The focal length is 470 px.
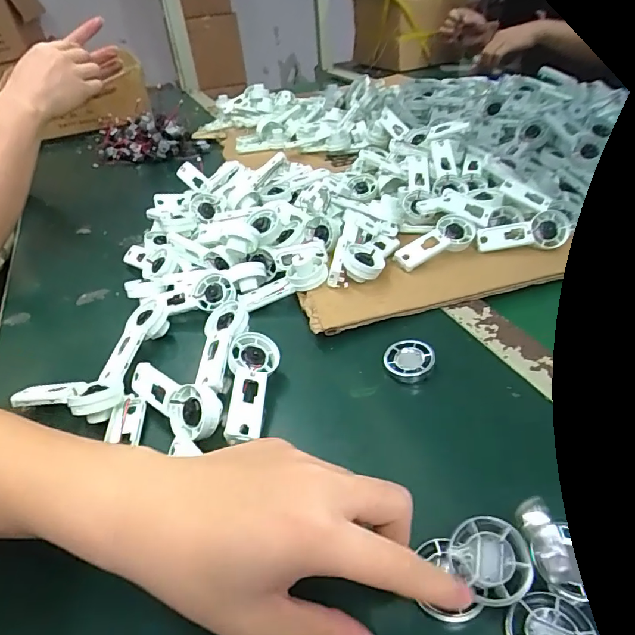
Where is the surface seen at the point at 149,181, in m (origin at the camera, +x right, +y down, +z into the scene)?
(-0.309, -0.250, 0.856)

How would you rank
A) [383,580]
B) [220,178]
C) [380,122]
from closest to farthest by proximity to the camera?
[383,580] → [220,178] → [380,122]

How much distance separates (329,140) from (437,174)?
24.9 centimetres

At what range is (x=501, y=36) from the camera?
1069mm

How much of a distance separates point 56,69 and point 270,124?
1.111ft

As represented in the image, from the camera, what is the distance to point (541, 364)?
14.49 inches

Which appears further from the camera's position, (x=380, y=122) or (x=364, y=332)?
(x=380, y=122)

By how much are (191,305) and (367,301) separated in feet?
0.56

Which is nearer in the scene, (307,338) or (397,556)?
(397,556)

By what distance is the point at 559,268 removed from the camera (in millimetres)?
466

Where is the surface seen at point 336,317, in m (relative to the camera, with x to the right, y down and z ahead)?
(0.017, 0.000, 0.411)

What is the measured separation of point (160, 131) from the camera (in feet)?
2.90

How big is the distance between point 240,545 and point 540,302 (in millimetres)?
398

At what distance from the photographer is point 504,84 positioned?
69.1cm

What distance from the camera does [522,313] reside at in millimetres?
472

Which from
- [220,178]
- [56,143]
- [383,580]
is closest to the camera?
[383,580]

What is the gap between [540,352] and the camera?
0.38m

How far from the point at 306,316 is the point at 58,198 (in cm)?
68.0

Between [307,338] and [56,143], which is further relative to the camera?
[56,143]

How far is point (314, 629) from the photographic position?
20.7cm

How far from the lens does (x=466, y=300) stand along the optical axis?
1.448 ft

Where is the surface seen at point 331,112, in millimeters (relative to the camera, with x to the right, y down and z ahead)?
(25, -366, 833)

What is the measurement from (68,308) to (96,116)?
68.3 centimetres
